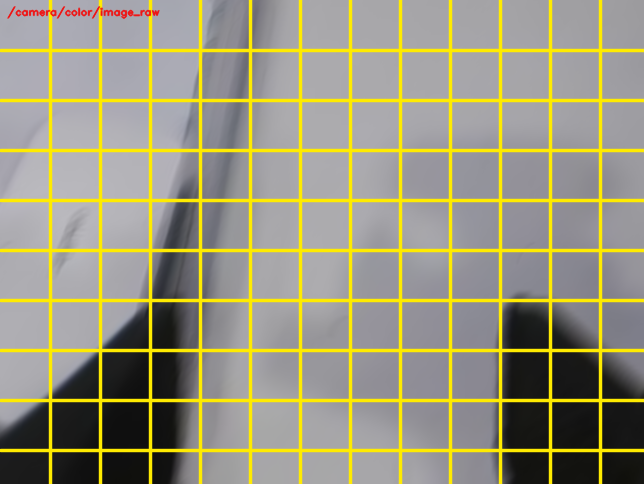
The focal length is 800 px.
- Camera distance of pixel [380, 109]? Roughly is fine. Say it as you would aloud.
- Three hundred ninety-four millimetres.
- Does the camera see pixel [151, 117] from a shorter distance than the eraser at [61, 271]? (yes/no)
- No.
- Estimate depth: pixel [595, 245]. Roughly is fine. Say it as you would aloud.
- Three hundred fifty-seven millimetres.
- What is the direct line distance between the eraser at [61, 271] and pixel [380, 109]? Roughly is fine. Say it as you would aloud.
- One hundred seventy-five millimetres.
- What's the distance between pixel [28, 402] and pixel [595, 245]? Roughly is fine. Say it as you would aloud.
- Two hundred thirty-nine millimetres.
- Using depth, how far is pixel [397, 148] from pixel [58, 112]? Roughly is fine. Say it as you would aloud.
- One hundred fifty-nine millimetres.
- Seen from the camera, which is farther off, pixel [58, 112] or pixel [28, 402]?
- Pixel [58, 112].
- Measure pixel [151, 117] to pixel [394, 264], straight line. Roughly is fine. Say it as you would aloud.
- One hundred thirty-two millimetres.
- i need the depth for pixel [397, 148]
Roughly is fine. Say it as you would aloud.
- Three hundred eighty-three millimetres.
